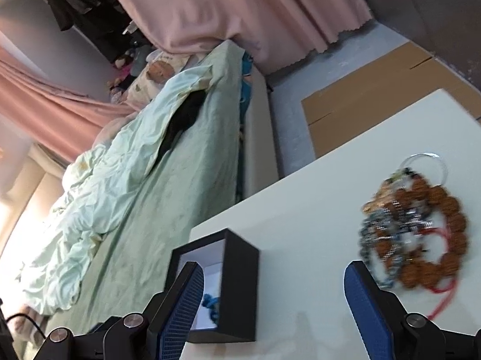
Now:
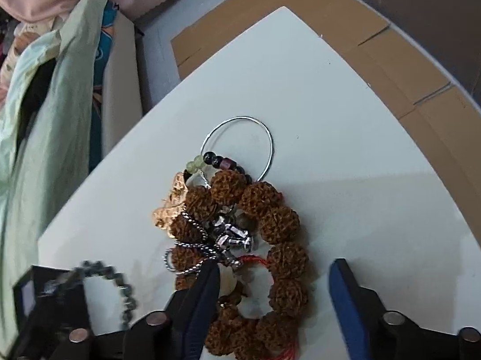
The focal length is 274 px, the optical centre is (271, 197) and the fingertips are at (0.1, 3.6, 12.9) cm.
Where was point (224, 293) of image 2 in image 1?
[410, 250]
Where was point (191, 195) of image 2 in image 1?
[396, 193]
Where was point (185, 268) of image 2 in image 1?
[385, 236]
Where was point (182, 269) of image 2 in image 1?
[383, 236]
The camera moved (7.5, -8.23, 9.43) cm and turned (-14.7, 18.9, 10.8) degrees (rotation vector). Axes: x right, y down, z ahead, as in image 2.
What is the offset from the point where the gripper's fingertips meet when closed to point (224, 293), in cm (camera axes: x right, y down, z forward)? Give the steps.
In image 1: (410, 250)
Lens distortion: noticeable, but triangulation still works here
Without the rotation = (410, 250) rotated by (14.7, -18.9, -10.8) degrees = (309, 161)
Disparity in y = 161 - 293 = -132 px
Pixels from centre = 161 - 197 = -36 px
Depth = (focal length * move down - pixels from centre * move ahead) / disparity = (274 * (-8.23) - (-36) * 9.43) / (-132) = (-2255.02 - (-339.48)) / (-132) = -1915.54 / (-132) = 14.5 cm
Right of the camera ~ -2.7 cm
Down from the camera ~ 5.4 cm
From the fingertips = (right, down, depth) - fingertips = (-2.7, 5.4, 14.5) - (0.1, 3.6, 12.9) = (-2.8, 1.8, 1.6) cm
Between the fingers? no
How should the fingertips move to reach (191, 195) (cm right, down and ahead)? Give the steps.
In image 1: (396, 193)
Lens distortion: too large to triangulate
Depth by eye ~ 14.2 cm
Right of the camera ~ -4.3 cm
Down from the camera ~ -0.1 cm
From the fingertips = (right, down, depth) - fingertips = (-4.3, -0.1, 14.2) - (0.1, 3.6, 12.9) = (-4.4, -3.7, 1.3) cm
Between the fingers? no
